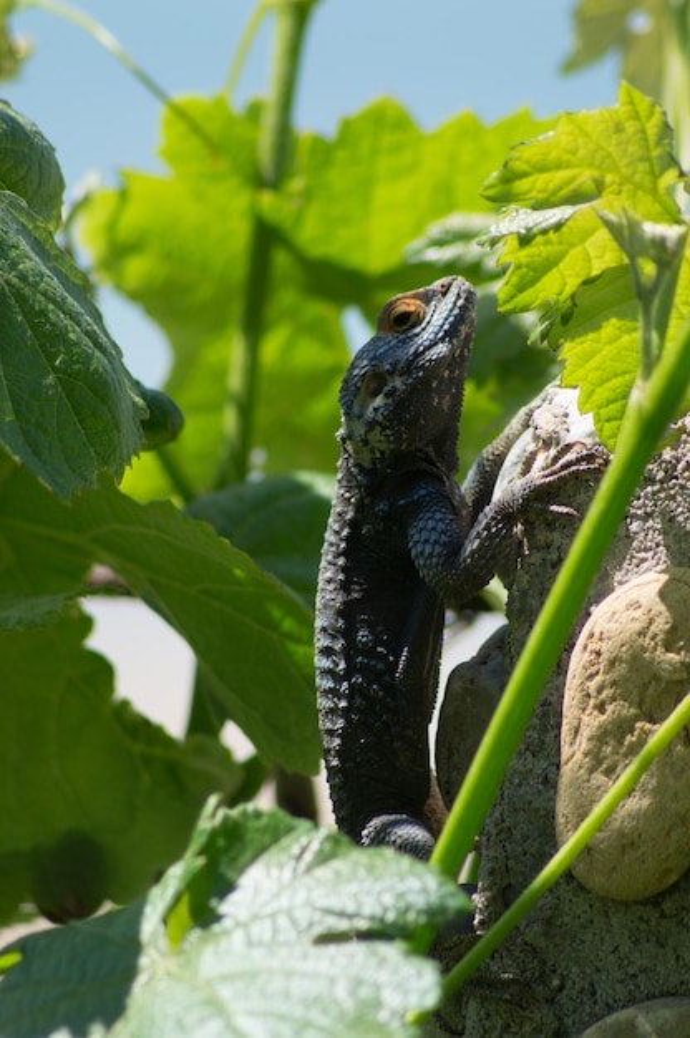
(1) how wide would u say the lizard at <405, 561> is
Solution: ~32 mm
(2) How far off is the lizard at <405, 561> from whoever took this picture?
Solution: ~465 mm
